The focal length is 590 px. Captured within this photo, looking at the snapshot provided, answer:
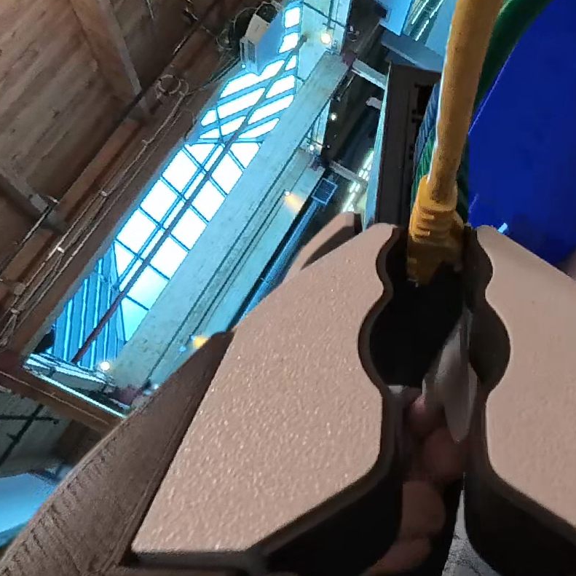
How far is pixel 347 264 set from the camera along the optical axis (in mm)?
112

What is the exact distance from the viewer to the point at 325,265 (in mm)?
112

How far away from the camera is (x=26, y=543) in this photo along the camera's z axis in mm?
74

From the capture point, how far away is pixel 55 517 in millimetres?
76

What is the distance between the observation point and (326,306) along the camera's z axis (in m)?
0.102

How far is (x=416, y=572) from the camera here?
0.670ft

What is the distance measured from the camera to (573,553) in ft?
0.198

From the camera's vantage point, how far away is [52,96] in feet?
16.397

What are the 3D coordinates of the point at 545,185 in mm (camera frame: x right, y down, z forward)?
(178, -71, 369)

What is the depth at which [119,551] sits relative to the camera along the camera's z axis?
7.1 cm
